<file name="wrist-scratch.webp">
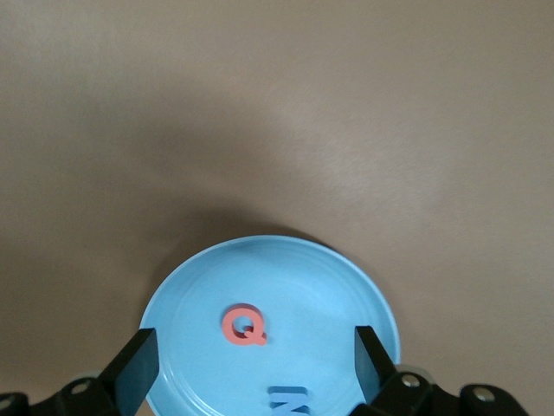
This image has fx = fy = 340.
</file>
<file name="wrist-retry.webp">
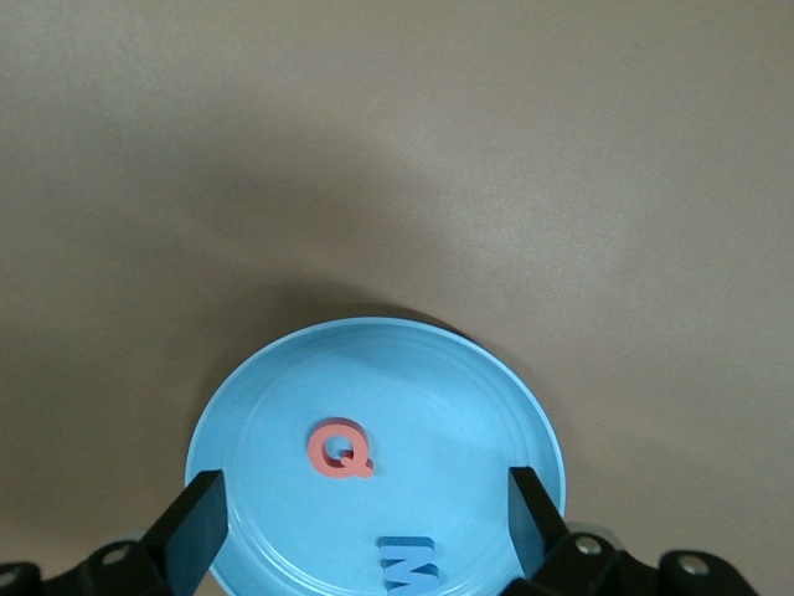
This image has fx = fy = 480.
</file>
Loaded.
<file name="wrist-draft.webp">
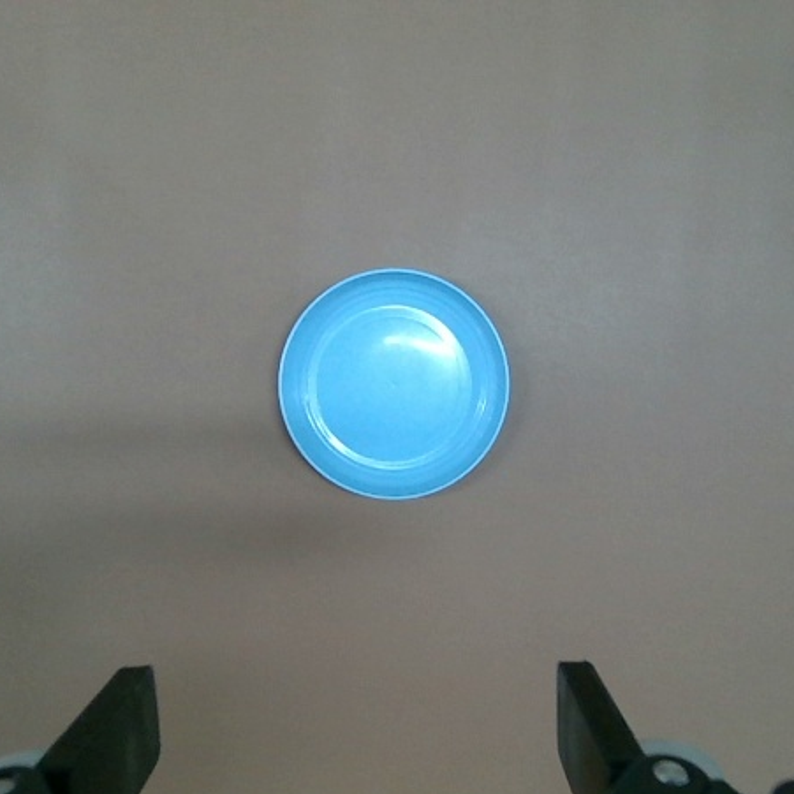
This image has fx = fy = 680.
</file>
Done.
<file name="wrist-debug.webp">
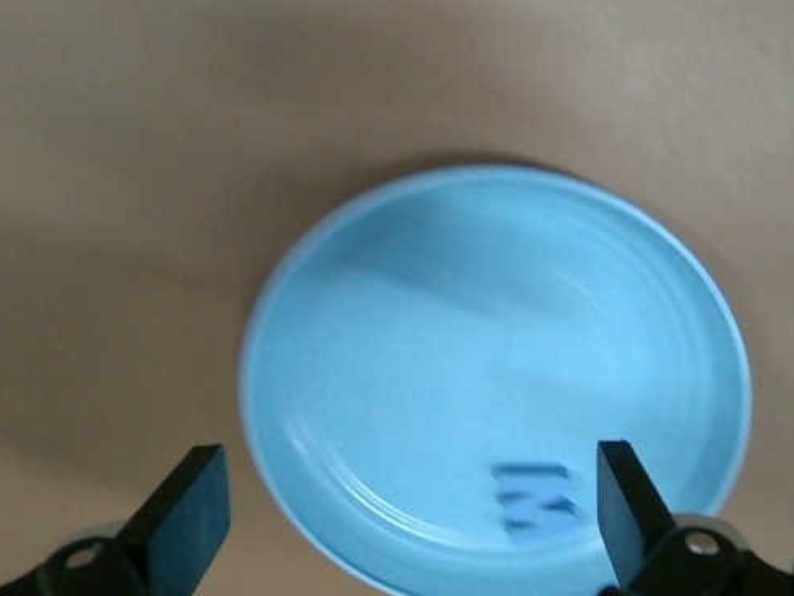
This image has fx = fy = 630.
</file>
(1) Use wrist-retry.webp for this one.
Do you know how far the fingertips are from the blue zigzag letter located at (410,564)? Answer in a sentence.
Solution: The blue zigzag letter located at (410,564) is located 5.5 inches from the end effector's fingertips.
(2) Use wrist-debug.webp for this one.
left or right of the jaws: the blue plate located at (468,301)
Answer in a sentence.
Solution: Relative to my fingers, the blue plate located at (468,301) is on my right.
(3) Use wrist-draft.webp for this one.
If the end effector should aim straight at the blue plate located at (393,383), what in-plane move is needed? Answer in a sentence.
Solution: Before approaching the blue plate located at (393,383), the arm must first move 0.2 inches right and 1.8 inches up.
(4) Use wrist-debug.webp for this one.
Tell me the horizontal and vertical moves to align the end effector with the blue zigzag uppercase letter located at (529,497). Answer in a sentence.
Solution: The sideways and vertical offset from the gripper's axis to the blue zigzag uppercase letter located at (529,497) is 1.7 inches right and 2.8 inches down.
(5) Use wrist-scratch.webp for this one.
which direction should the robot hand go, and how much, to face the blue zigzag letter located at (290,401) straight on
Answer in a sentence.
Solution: To line the gripper up with the blue zigzag letter located at (290,401), it should move 0.8 inches right and 4.3 inches down.
